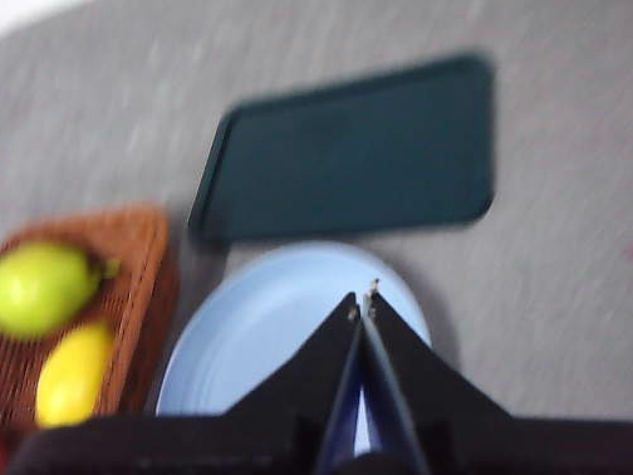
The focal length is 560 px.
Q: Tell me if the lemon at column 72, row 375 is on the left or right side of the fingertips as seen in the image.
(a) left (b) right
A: a
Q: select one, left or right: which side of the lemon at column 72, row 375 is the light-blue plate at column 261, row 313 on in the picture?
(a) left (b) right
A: b
